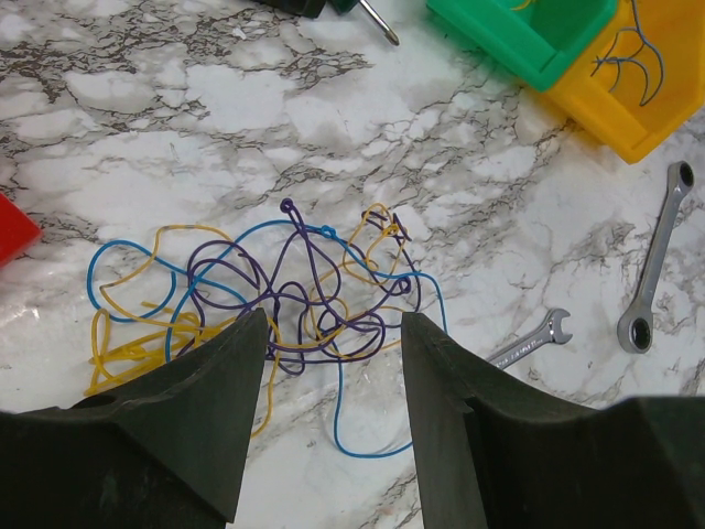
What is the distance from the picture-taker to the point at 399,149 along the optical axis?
303 millimetres

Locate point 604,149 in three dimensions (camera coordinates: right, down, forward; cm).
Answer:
(24.1, -11.6, 41.3)

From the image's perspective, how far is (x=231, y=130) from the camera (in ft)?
0.823

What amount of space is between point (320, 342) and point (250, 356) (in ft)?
0.433

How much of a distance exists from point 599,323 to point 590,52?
223 mm

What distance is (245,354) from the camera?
12.0 centimetres

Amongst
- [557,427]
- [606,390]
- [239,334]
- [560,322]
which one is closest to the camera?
[557,427]

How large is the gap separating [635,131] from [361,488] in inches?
14.26

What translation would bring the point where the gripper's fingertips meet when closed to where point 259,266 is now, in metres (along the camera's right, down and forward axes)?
(-0.049, -0.021, 0.099)

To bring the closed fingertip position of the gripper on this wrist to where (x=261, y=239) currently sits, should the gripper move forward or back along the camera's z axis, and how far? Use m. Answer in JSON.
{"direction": "forward", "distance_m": 0.102}

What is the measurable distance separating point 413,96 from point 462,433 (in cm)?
28.5

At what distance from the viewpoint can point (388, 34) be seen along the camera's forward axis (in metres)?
0.298

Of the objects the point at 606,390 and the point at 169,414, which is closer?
the point at 169,414

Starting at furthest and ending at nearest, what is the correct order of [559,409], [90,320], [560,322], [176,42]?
[560,322], [176,42], [90,320], [559,409]

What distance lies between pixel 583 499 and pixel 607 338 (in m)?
0.395

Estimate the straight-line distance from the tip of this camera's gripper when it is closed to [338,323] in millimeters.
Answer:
117

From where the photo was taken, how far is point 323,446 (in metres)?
0.253

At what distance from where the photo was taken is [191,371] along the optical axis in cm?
9.1

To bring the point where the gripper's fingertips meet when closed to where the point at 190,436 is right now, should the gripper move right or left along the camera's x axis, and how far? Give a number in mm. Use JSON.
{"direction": "left", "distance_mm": 24}

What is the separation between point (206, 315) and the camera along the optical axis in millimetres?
233

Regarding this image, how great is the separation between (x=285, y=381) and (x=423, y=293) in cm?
11.1

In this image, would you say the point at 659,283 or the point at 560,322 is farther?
the point at 659,283

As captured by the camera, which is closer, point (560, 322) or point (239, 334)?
point (239, 334)

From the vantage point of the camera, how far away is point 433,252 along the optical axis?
306 mm

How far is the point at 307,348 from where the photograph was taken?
25.3 cm

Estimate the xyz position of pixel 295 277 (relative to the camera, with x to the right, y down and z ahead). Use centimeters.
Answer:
(-3.6, 0.4, 25.8)

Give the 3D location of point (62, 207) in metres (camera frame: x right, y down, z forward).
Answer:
(-0.143, -0.030, 0.208)
